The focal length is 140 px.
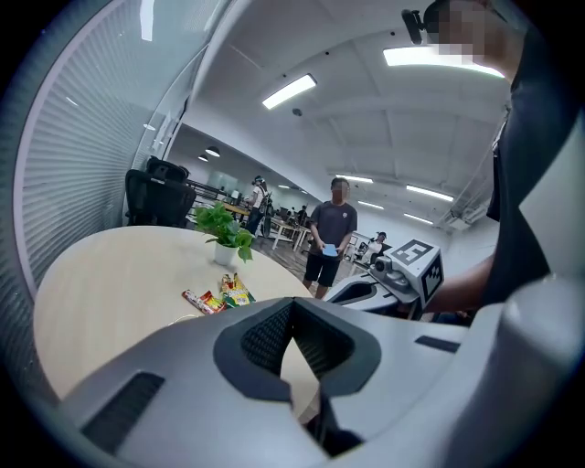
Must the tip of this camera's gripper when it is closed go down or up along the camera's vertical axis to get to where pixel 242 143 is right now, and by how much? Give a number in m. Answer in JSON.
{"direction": "up", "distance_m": 2.377}

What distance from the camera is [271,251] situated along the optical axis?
3465 mm

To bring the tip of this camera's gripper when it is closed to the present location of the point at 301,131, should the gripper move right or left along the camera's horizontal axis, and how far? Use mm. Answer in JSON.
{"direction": "right", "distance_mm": 265}

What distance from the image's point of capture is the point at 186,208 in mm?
838

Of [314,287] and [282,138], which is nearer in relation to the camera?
[314,287]

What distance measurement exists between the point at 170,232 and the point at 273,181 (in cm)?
449.8

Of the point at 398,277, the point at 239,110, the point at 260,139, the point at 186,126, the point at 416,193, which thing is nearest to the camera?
the point at 398,277

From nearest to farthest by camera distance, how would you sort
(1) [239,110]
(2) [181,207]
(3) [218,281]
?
(3) [218,281] < (2) [181,207] < (1) [239,110]

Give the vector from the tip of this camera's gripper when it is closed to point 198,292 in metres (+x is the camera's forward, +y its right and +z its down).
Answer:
(0.249, -0.296, 0.134)

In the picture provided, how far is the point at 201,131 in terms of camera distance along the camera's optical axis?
2394mm

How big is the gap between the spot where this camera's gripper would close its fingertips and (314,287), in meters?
2.487

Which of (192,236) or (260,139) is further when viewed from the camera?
(260,139)

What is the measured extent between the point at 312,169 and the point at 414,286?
515.7cm

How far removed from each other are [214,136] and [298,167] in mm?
2690

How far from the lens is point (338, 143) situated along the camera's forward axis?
357.2 cm

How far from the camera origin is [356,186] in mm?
4786

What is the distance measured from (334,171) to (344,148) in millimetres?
1282

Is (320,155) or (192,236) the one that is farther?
(320,155)

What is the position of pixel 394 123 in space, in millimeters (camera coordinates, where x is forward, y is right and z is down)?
(2072, 2178, -2321)

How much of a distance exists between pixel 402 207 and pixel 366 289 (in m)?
6.352

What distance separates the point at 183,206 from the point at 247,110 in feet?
11.372

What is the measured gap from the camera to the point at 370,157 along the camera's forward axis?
355.8 cm

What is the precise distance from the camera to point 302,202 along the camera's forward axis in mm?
5206

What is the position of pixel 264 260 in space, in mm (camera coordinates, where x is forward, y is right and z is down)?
(821, -167, 168)

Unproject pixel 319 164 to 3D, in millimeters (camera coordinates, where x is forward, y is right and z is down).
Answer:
(4745, 1010, -2536)

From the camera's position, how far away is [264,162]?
367.1 cm

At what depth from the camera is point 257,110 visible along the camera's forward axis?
2800 mm
